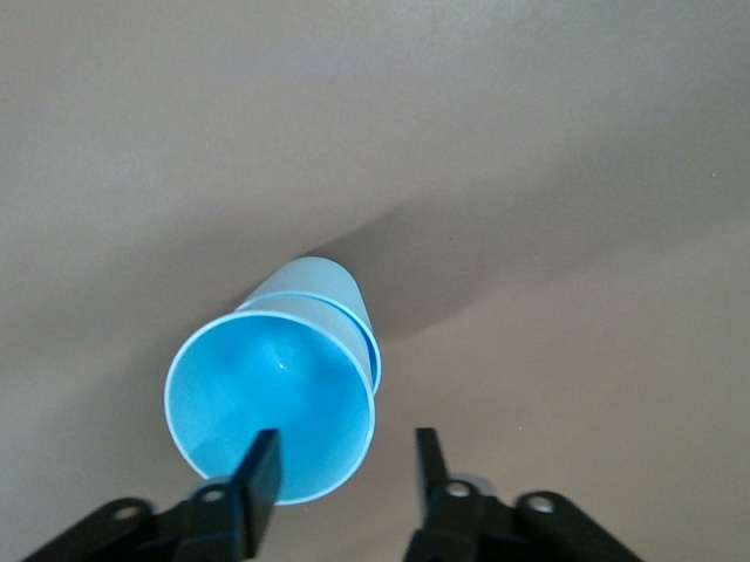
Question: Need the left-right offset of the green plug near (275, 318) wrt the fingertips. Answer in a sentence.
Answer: No green plug in view, so I can't say.

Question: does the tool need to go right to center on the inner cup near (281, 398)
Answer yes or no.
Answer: No.

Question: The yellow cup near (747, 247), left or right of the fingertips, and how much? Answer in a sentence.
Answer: I can't answer that: there isn't a yellow cup in the photo.

